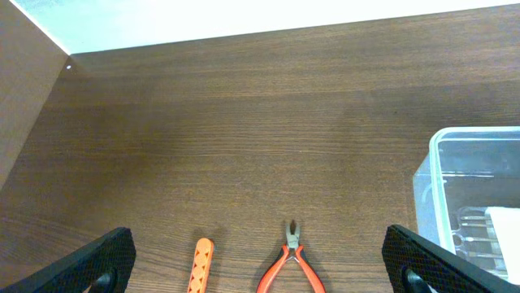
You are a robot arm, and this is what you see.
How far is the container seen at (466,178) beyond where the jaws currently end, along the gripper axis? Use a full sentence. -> In the pointing direction, the distance still to close between the jaws and the container seen at (466,178) is 196 mm.
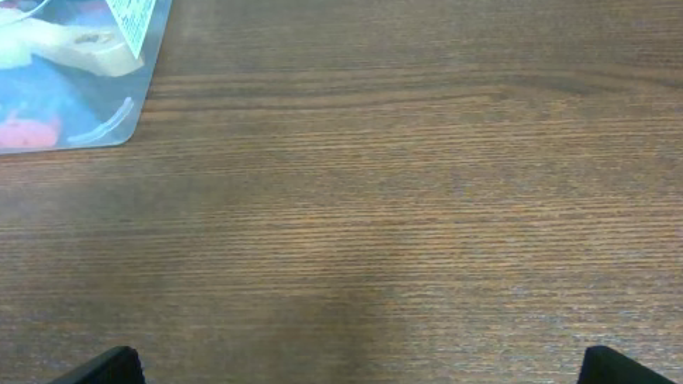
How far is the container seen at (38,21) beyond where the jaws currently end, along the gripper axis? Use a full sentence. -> In the pointing direction, the distance still to close between the jaws and the container seen at (38,21) is 117 mm.
